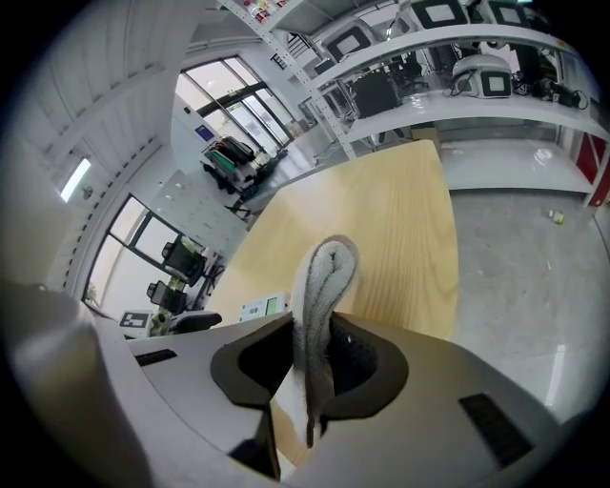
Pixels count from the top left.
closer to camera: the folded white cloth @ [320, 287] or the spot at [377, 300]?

The folded white cloth @ [320, 287].

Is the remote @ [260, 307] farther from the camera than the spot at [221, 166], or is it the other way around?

The spot at [221, 166].

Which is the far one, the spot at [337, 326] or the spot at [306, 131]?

The spot at [306, 131].

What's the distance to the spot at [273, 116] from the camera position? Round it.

3.9 meters.

